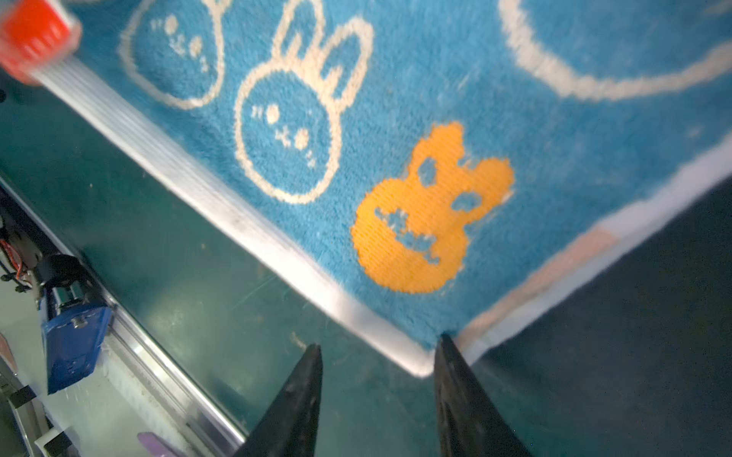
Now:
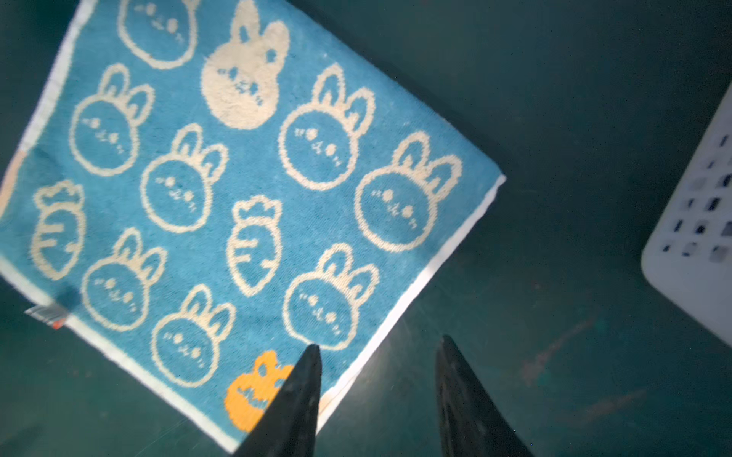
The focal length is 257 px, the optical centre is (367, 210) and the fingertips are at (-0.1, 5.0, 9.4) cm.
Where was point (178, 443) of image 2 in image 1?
[286, 296]
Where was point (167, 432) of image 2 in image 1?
[272, 278]
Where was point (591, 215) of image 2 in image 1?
out of view
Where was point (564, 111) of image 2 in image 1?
out of view
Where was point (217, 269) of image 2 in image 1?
out of view
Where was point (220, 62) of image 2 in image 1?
out of view
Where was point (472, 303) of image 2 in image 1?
out of view
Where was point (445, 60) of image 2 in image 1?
out of view
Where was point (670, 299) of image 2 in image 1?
out of view
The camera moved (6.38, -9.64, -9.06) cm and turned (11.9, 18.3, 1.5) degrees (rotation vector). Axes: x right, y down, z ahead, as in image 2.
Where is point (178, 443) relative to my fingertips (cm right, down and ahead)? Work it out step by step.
Same point in image 1: (286, 296)
Lens distortion: small, but non-square pixels can throw off triangulation
Estimated depth ≈ 18.9 cm
Right of the camera ≈ -13.9 cm
Down from the camera ≈ 16.1 cm
From the fingertips = (right, down, depth) - fingertips = (-13.9, 16.1, 18.9) - (-0.1, 5.0, 9.4) = (-13.8, 11.1, 9.5) cm
Would the fingertips close on that exact spot? no
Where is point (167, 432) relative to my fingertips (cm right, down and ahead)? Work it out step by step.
Same point in image 1: (272, 278)
Lens distortion: small, but non-square pixels can throw off triangulation
Estimated depth ≈ 18.9 cm
Right of the camera ≈ -14.8 cm
Down from the camera ≈ 15.4 cm
From the fingertips = (right, down, depth) - fingertips = (-14.8, 15.4, 18.9) - (-0.1, 5.0, 9.4) = (-14.7, 10.4, 9.5) cm
Would the fingertips close on that exact spot? no
